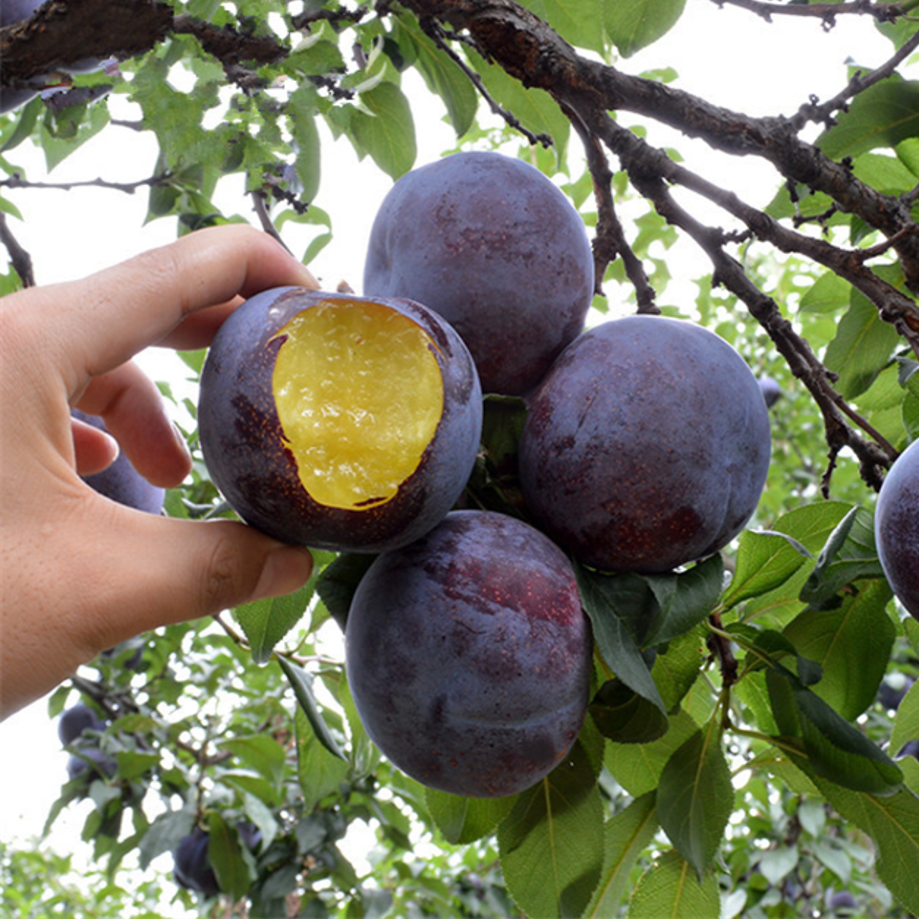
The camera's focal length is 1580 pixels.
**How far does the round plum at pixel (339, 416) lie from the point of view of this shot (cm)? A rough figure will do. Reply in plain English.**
From the lens, the round plum at pixel (339, 416) is about 37 cm away.

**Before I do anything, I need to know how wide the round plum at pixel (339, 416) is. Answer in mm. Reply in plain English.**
In reality, the round plum at pixel (339, 416) is 65 mm wide.

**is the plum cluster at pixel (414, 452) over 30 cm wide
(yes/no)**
No

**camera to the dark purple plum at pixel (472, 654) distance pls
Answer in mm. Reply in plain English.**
The range from the camera to the dark purple plum at pixel (472, 654) is 371 mm.

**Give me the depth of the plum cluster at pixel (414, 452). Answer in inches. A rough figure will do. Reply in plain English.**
The plum cluster at pixel (414, 452) sits 14 in from the camera.

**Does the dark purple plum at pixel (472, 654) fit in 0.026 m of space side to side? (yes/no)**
No

